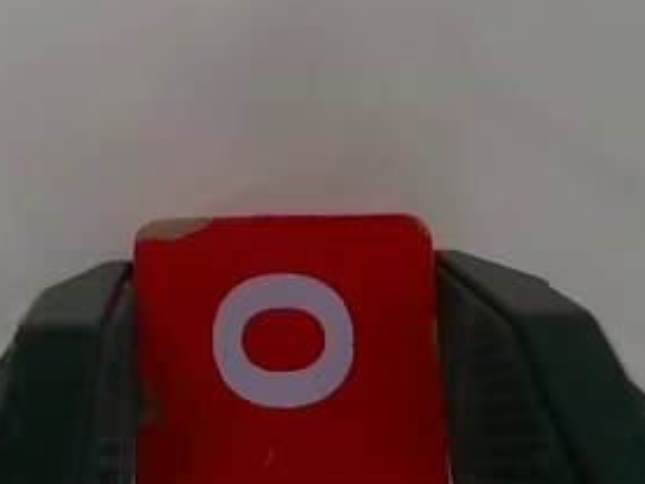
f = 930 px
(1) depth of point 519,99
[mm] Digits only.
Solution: 118
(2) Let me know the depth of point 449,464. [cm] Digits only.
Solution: 9.4
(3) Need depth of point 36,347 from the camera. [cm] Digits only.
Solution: 7.2
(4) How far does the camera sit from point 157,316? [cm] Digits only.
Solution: 9.4
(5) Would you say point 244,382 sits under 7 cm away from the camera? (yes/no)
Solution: no
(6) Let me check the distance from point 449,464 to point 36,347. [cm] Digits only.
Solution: 4.4
